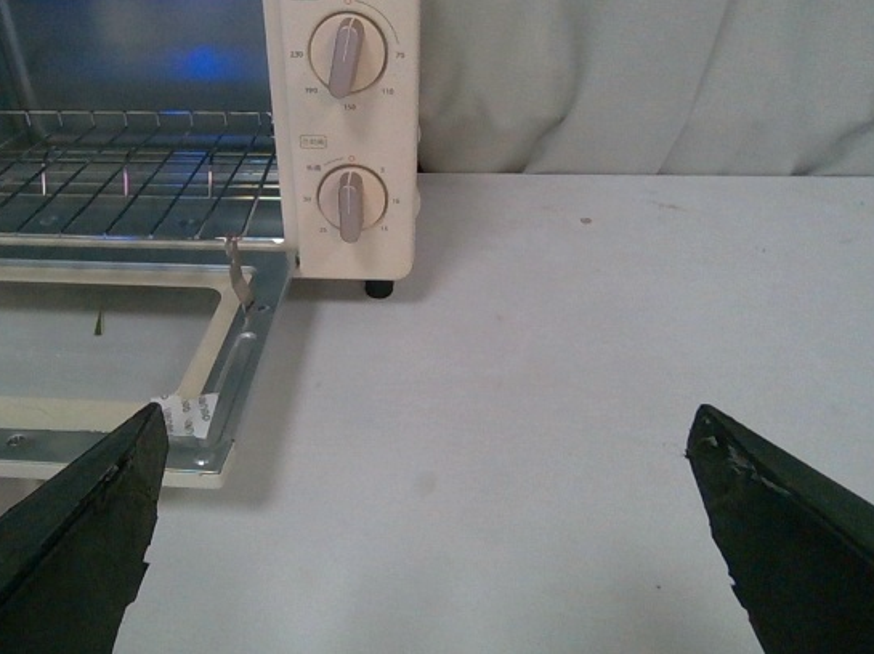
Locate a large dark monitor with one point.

Large dark monitor not found.

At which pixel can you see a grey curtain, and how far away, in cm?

x=619, y=29, 47.1 centimetres

